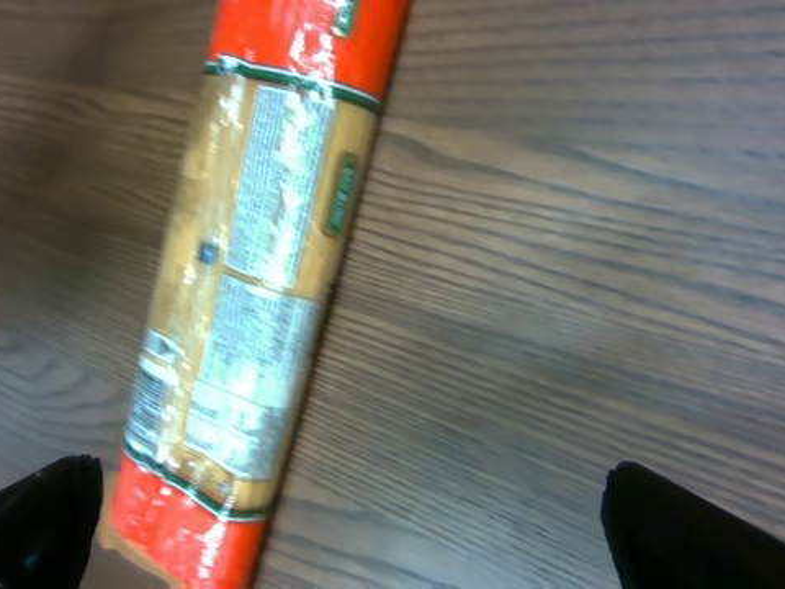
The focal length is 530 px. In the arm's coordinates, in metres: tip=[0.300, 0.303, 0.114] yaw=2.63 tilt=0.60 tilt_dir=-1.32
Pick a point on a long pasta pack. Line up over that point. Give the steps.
Long pasta pack: pixel (300, 56)
Going straight down, the gripper lands at: (486, 380)
Gap right in the picture ≈ -0.065 m
Gap up in the picture ≈ 0.124 m
Picture right, in the arm's axes = (cos(yaw), sin(yaw)) = (cos(2.63), sin(2.63)) = (-0.872, 0.490)
Picture up, in the arm's axes = (-sin(yaw), cos(yaw)) = (-0.490, -0.872)
Move = gap right × picture right + gap up × picture up = -0.065 × (-0.872, 0.490) + 0.124 × (-0.490, -0.872) = (-0.004, -0.140) m
Target = tip + move = (0.300, 0.303) + (-0.004, -0.140) = (0.296, 0.163) m
Length of the move = √((-0.004)² + (-0.140)²) = 0.140 m
Already lined up (within 0.02 m)? 0.140 ≥ 0.02, so no
